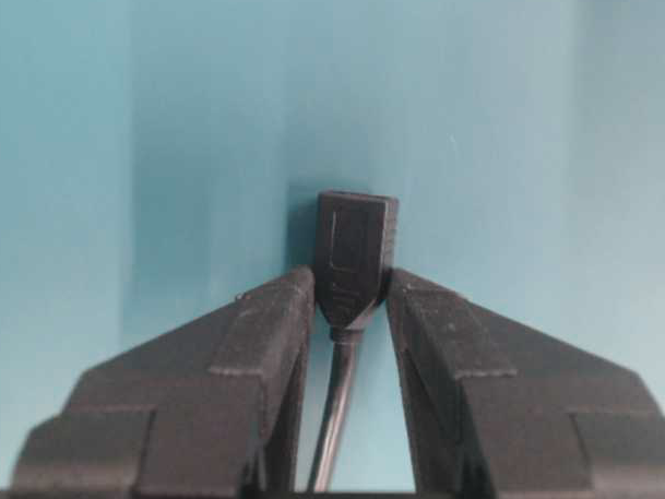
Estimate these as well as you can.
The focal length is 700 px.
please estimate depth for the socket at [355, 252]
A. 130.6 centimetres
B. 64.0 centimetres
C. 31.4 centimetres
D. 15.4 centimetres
D
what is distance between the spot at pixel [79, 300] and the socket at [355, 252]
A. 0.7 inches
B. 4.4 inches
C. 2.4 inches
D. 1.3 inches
C
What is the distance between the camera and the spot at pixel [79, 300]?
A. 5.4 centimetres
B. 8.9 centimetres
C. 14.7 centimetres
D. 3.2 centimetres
C
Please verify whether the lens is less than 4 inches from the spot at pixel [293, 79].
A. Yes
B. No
B
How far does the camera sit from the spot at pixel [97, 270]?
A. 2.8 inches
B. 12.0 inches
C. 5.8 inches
C
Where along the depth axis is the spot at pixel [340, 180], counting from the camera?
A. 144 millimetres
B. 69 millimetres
A
